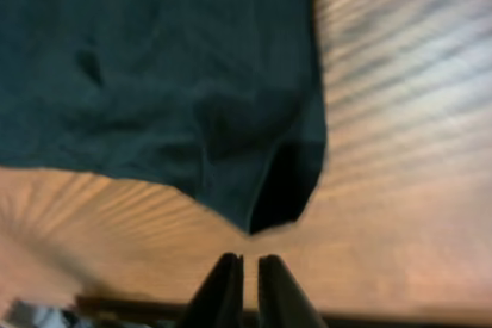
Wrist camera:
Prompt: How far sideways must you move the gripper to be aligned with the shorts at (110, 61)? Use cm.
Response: 6.0 cm left

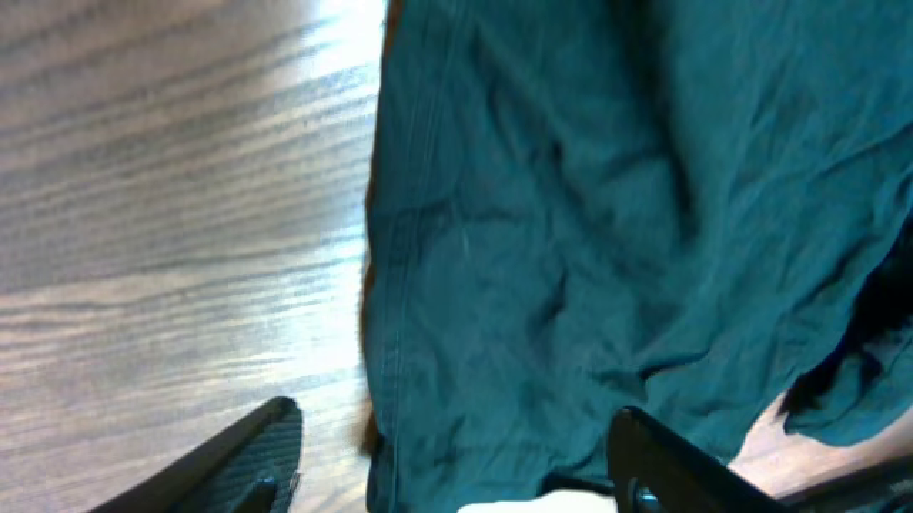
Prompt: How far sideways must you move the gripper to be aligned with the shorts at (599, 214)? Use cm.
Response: 6.2 cm right

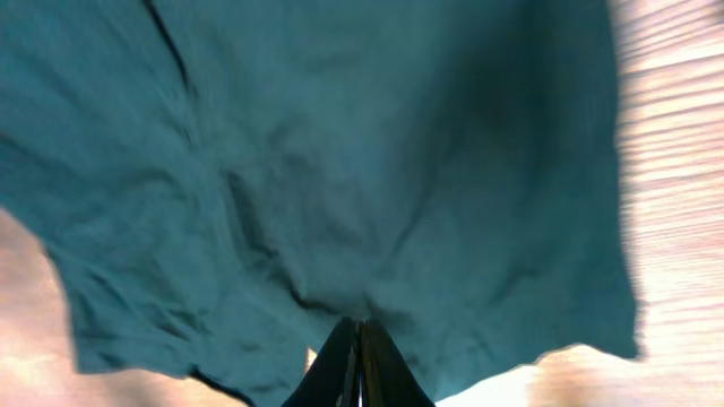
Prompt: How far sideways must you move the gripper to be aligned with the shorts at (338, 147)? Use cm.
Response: 1.5 cm left

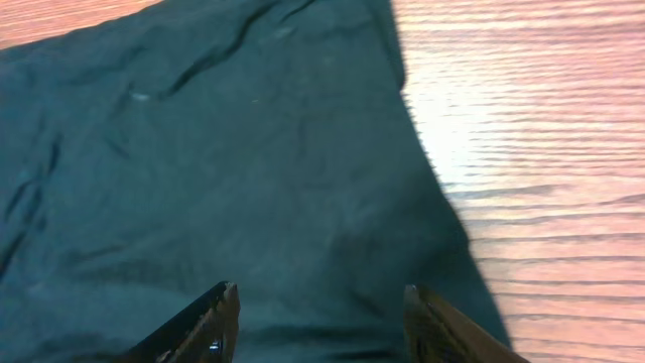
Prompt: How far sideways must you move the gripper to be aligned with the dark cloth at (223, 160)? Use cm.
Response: 6.8 cm left

